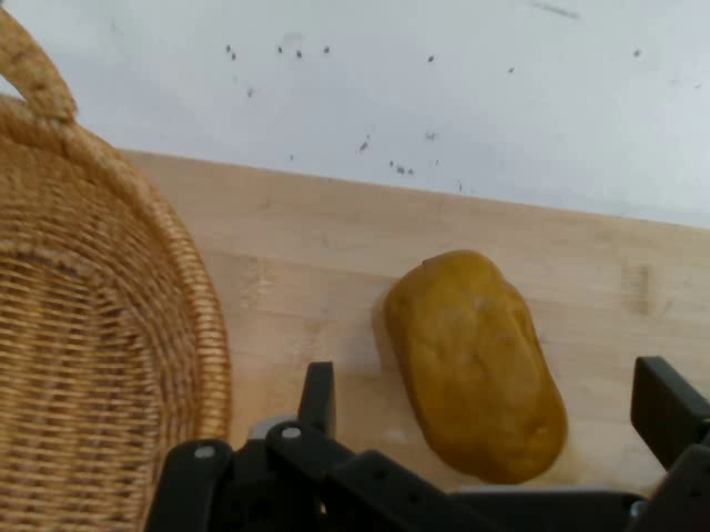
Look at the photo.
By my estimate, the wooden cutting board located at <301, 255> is 31 cm from the camera.
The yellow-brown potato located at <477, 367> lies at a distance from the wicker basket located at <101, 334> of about 17 cm.
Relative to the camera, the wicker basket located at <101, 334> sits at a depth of 30 cm.
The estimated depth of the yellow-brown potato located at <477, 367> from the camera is 25 cm.
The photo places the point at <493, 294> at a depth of 26 cm.
